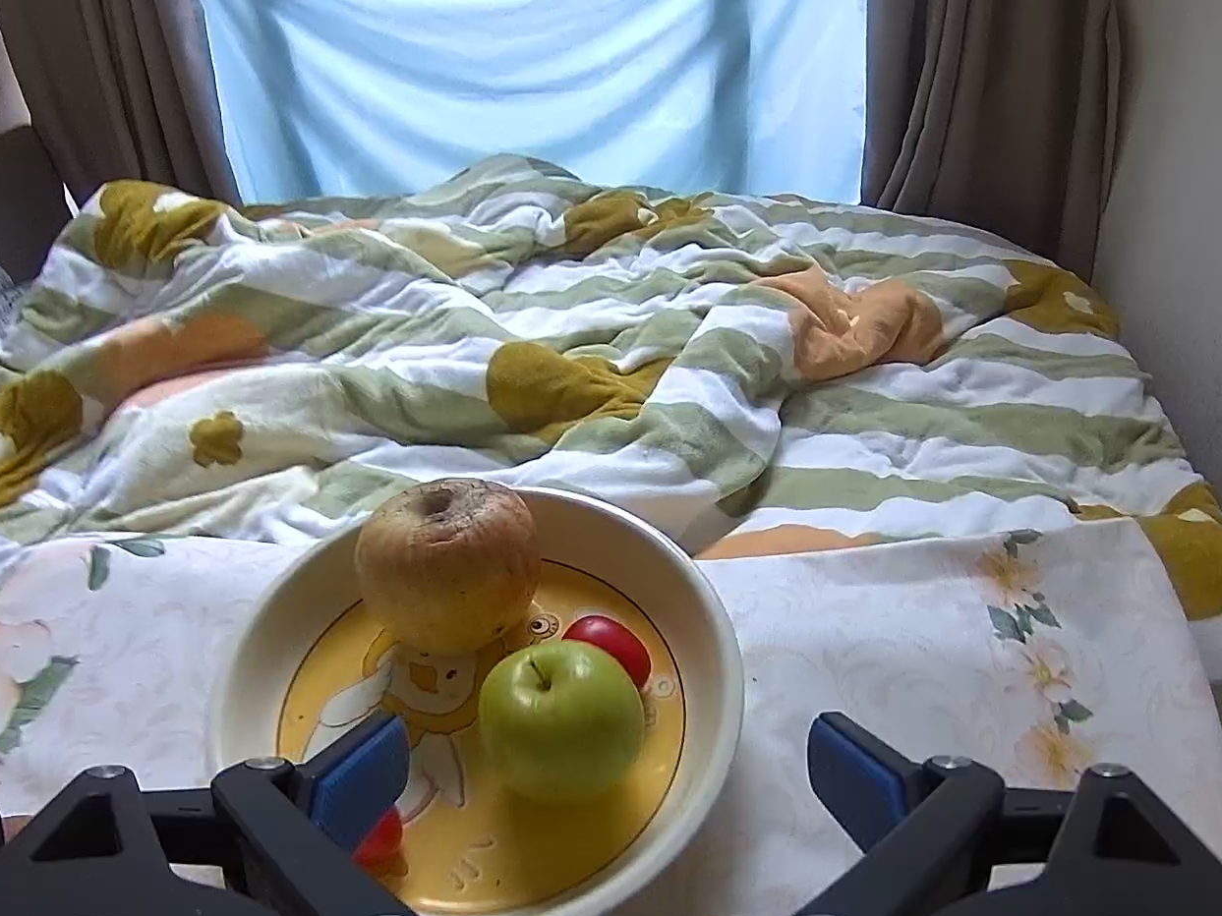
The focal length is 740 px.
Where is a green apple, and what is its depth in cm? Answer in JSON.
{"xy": [556, 706], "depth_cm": 21.8}
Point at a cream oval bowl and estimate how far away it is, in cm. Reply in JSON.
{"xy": [584, 533], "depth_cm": 30.9}
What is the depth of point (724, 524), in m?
0.583
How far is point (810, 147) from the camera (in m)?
1.236
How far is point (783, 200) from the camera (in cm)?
107.1
